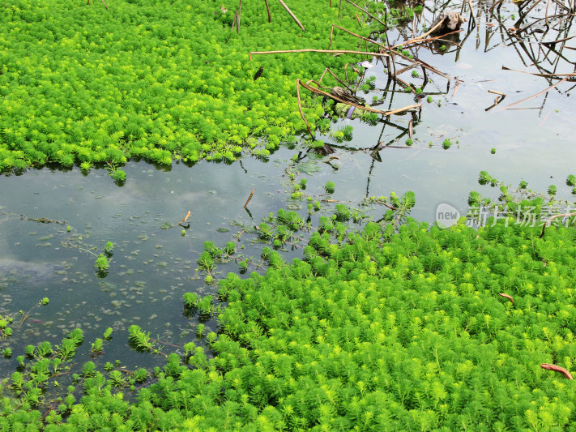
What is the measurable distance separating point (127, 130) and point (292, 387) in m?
6.45

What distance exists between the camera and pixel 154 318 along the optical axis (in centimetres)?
644

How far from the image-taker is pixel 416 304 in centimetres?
606

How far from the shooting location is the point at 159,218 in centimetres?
811

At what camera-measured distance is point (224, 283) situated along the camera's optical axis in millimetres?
6690

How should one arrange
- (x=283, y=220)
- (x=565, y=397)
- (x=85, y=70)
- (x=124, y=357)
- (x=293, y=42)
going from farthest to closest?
(x=293, y=42) > (x=85, y=70) > (x=283, y=220) > (x=124, y=357) > (x=565, y=397)

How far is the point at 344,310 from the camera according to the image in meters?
5.99

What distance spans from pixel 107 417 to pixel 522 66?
41.3 ft

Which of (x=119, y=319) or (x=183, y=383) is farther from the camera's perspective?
(x=119, y=319)

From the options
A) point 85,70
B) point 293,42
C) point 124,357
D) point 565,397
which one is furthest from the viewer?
point 293,42

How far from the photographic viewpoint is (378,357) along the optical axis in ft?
17.2

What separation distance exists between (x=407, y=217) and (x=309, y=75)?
5.23m

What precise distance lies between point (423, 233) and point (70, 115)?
6.87 metres

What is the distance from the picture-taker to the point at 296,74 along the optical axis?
1166 cm

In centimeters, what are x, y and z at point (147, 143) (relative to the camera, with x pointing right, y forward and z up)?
(-263, 954, 136)

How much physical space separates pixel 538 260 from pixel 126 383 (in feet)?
18.0

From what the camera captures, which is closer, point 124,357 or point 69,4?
point 124,357

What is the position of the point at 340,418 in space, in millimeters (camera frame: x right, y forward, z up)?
(481, 4618, -1848)

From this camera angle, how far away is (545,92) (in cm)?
1183

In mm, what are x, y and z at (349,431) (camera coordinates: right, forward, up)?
(560, 4598, -1958)

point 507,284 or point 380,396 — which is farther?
point 507,284

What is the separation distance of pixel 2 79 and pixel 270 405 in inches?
359

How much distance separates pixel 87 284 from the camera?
685cm
